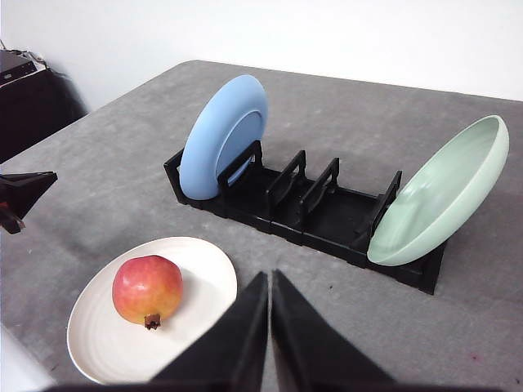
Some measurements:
1. Quick one: the pomegranate narrower than 140 mm?
A: No
B: Yes
B
2. Which vertical direction in the frame gets the white plate at pixel column 113, row 350 over to the pomegranate?
A: down
B: up
B
3. Which way does the white plate at pixel column 113, row 350 need to move, left or right, to be horizontally centred in the photo?
A: right
B: left
A
4. Choose right or left: which way should the pomegranate move to be centred horizontally in this photo?
A: left
B: right
B
